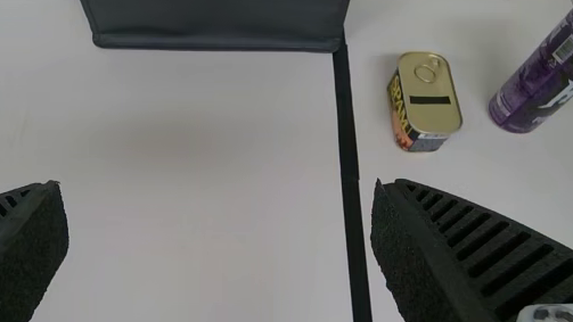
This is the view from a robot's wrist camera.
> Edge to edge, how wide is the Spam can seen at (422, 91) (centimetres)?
roughly 6.6 centimetres
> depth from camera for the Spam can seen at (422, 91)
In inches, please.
I'd estimate 18.5 inches.
